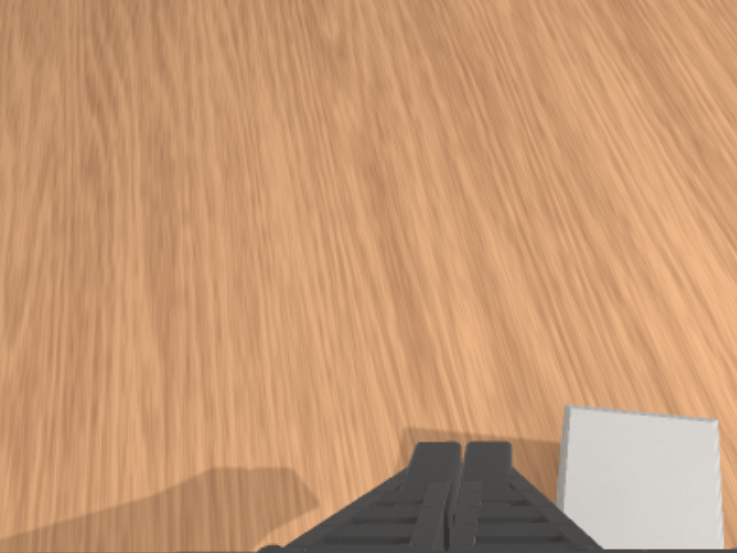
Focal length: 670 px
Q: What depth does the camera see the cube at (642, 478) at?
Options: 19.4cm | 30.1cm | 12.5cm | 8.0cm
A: 12.5cm
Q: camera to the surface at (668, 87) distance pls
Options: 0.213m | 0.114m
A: 0.213m
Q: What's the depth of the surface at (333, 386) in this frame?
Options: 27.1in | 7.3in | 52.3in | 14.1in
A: 7.3in
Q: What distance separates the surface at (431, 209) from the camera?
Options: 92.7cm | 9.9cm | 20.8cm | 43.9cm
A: 20.8cm
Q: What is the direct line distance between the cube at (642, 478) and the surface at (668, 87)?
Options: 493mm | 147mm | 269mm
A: 147mm
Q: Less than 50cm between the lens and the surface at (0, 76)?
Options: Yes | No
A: Yes
